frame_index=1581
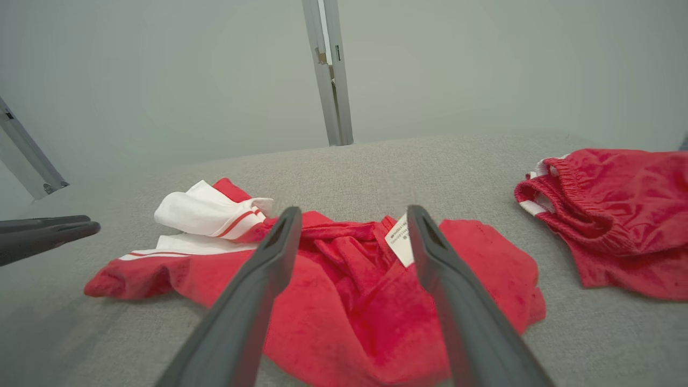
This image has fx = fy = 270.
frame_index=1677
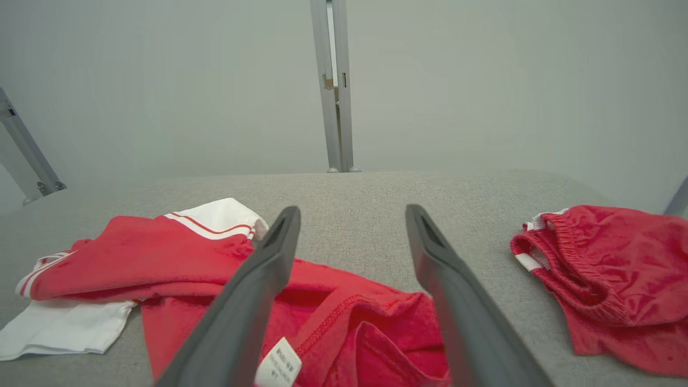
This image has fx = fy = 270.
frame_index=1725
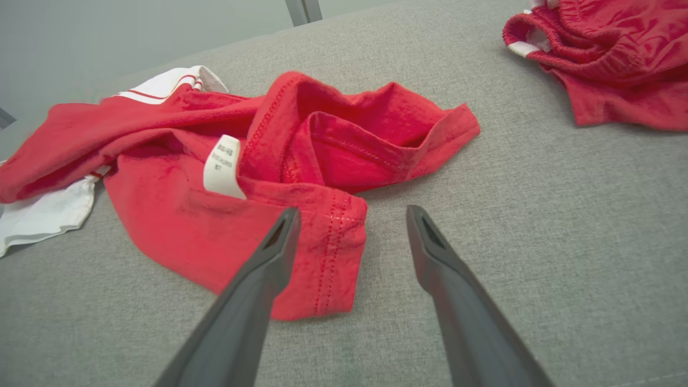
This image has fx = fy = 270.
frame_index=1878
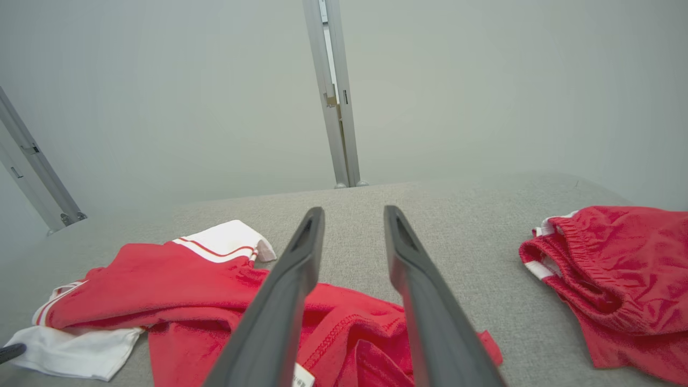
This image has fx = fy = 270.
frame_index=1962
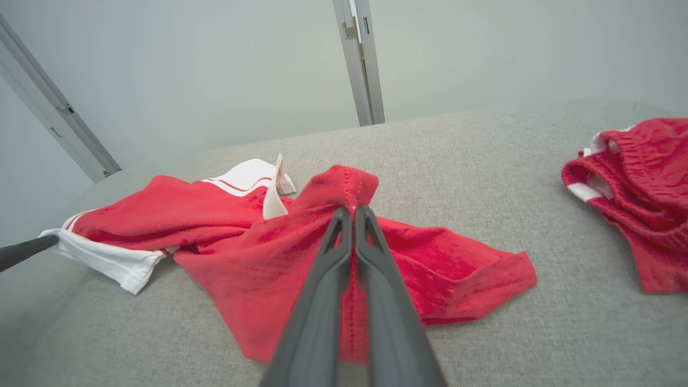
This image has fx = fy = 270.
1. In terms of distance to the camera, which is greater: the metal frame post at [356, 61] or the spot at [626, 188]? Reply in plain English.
I'd go with the metal frame post at [356, 61].
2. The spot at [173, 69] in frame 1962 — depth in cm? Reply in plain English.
Roughly 74.6 cm.
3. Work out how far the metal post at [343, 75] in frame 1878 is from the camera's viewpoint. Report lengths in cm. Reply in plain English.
Roughly 66.4 cm.
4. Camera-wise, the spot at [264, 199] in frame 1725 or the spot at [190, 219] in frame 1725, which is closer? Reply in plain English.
The spot at [264, 199] in frame 1725 is nearer the lens.
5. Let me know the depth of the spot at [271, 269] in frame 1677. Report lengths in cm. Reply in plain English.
It's 8.1 cm away.
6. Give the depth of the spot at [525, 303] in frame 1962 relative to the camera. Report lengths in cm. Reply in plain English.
Roughly 16.9 cm.
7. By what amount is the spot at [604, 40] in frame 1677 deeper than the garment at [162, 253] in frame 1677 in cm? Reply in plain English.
Roughly 30.2 cm.
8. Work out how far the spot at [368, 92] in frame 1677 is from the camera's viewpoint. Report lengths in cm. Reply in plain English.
Somewhere near 68.3 cm.
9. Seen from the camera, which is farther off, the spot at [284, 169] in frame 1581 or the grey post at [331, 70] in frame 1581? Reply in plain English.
It would be the grey post at [331, 70] in frame 1581.
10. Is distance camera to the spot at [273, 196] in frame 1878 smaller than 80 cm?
Yes
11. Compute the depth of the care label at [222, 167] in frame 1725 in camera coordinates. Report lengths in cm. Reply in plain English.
Maybe 12.8 cm.
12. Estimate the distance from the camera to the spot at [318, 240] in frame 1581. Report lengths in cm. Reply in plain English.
Approximately 23.7 cm.
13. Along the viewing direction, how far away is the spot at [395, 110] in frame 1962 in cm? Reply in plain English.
The depth is 72.2 cm.
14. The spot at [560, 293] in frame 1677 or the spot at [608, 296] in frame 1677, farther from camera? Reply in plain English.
The spot at [560, 293] in frame 1677 is further away.
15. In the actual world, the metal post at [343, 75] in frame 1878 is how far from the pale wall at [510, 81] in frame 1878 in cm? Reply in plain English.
I get 40.4 cm.
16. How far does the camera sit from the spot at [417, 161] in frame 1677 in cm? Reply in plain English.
I'd estimate 76.6 cm.
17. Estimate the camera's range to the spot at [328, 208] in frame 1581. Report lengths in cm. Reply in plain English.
Roughly 31.6 cm from the viewpoint.
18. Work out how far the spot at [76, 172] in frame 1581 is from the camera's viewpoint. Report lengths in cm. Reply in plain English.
The depth is 88.8 cm.
